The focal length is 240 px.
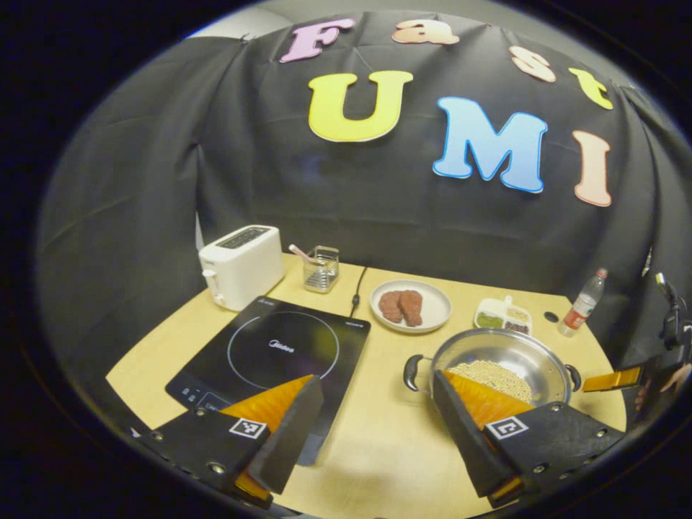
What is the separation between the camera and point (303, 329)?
0.446m

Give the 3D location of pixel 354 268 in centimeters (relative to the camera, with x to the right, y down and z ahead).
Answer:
(2.9, 3.6, 81.3)

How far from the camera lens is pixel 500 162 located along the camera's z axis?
55.7cm

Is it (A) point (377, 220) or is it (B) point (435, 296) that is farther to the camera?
(A) point (377, 220)

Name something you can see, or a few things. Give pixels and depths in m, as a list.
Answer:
- induction cooktop (274, 352): 0.377 m
- pot (505, 360): 0.364 m

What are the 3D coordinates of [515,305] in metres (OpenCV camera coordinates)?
(0.538, 0.168, 0.579)

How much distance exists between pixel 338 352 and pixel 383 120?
0.733m

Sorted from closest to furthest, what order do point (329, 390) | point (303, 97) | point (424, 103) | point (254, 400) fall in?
point (254, 400), point (329, 390), point (424, 103), point (303, 97)

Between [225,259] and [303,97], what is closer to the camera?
[225,259]

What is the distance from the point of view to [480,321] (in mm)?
502

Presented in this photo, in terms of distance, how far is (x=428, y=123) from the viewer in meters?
0.580

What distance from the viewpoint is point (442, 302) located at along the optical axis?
23.23 inches

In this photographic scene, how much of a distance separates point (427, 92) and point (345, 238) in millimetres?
666

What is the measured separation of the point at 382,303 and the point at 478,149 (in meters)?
0.619

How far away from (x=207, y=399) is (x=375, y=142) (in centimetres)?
85.4

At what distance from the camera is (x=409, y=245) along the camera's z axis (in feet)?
2.538

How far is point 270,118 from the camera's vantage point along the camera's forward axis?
2.311 feet

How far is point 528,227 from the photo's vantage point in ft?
1.993
